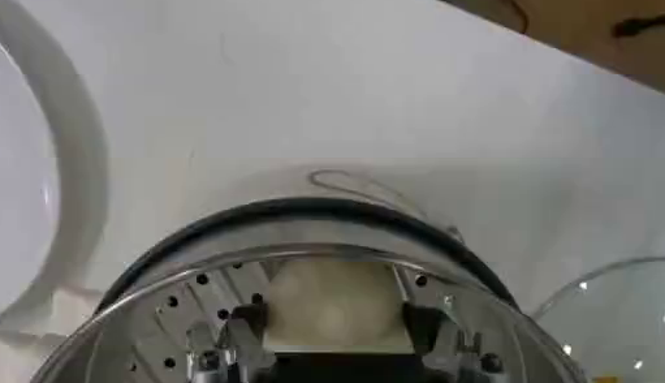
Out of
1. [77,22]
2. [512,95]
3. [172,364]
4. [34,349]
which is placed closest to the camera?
[34,349]

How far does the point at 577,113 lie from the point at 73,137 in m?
0.45

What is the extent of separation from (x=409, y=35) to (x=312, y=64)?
0.09 meters

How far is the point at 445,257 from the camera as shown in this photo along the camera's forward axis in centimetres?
20.2

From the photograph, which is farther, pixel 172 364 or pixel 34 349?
pixel 172 364

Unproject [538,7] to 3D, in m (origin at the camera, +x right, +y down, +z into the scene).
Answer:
(0.530, -0.473, 1.156)

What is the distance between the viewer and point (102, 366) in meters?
0.24

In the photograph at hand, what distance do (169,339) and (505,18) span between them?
46.41 inches

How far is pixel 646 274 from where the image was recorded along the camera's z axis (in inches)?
17.85

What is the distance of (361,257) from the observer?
6.83 inches

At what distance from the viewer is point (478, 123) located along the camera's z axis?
1.322ft

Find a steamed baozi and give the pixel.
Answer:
(336, 302)

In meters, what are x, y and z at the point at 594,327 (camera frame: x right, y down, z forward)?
(0.279, 0.145, 0.459)

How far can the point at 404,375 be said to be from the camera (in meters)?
0.13

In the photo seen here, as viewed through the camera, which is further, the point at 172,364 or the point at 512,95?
the point at 512,95

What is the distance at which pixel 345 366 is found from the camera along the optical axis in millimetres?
133

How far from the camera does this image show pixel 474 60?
391 mm

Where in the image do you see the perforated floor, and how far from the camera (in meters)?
(162, 349), 0.254 meters

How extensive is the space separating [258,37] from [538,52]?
0.810ft
